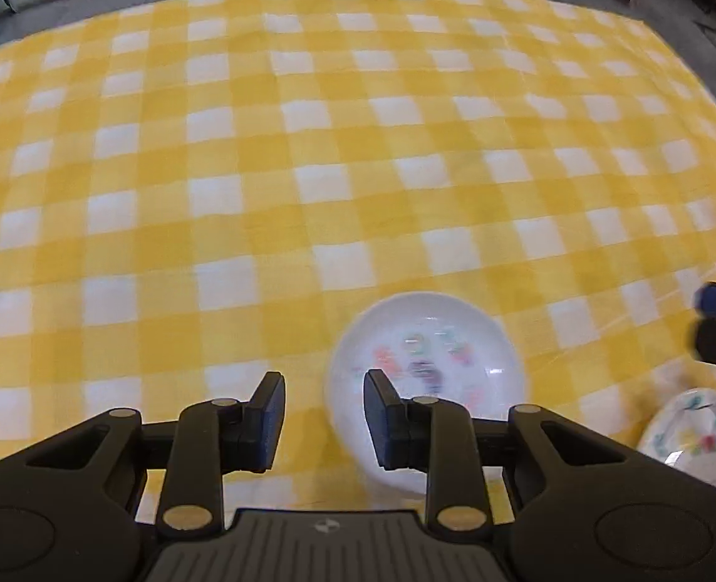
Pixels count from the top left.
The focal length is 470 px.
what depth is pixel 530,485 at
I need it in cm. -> around 7.4 cm
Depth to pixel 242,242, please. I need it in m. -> around 0.240 m
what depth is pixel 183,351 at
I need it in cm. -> around 21.2 cm
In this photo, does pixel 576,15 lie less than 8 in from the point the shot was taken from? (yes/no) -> no
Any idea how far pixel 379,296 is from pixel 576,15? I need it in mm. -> around 429 mm
